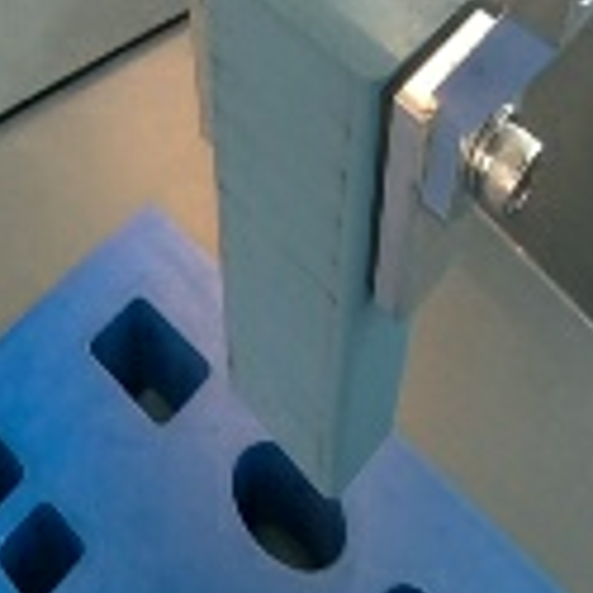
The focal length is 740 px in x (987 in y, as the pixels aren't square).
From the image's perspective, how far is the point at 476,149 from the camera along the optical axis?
10.5 centimetres

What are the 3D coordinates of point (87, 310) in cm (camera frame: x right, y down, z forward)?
(-8.4, 0.4, 29.7)

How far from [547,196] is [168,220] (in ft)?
0.634

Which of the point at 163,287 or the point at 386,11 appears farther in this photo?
the point at 163,287

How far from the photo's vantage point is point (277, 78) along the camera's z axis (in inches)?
4.72

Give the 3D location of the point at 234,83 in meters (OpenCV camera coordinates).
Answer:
(-0.011, -0.027, 0.129)

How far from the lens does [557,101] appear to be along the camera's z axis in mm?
367

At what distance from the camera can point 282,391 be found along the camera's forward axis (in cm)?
16.9

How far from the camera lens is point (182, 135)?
0.424 meters

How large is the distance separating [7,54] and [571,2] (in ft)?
1.261

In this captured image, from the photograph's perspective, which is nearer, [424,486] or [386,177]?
[386,177]

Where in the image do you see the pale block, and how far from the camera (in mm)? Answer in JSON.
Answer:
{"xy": [320, 187], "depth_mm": 125}

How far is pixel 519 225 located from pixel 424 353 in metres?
0.084

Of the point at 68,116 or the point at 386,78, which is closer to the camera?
the point at 386,78

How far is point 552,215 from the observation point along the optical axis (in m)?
0.382

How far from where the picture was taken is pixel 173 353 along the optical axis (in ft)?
1.010

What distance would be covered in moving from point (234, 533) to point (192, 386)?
6.8cm

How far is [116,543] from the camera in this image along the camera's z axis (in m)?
0.249
